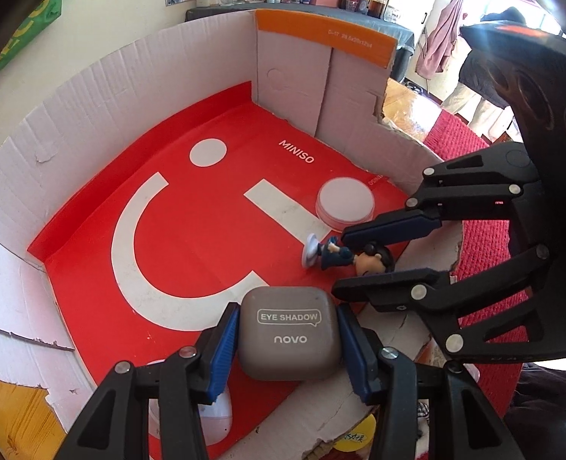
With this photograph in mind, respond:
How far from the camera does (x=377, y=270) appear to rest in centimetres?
11.4

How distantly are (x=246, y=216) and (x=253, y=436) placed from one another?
0.445 feet

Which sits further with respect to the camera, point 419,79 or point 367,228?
point 419,79

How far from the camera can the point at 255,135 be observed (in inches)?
7.67

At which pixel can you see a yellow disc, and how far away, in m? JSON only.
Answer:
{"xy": [354, 434], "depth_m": 0.084}

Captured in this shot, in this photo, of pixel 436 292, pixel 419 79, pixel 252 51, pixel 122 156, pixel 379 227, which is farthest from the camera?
pixel 419 79

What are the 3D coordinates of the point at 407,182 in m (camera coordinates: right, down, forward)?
(0.096, -0.038, 0.160)

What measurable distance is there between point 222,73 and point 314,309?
20.2 centimetres

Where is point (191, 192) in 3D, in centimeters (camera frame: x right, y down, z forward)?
(-6.8, -2.9, 16.4)

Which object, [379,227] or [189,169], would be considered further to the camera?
[189,169]

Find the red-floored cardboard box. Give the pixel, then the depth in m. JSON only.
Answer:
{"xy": [197, 222], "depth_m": 0.152}

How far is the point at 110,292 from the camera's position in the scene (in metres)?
0.122

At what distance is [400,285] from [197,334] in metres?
0.109

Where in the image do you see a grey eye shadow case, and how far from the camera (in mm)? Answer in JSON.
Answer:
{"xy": [290, 333], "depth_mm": 97}

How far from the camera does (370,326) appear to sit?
0.108 m

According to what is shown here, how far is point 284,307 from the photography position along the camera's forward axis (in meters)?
0.105

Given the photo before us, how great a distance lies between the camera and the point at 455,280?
8.8 cm

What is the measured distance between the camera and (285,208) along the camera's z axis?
16.0cm

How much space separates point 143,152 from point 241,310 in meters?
0.153

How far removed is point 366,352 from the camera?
73 mm
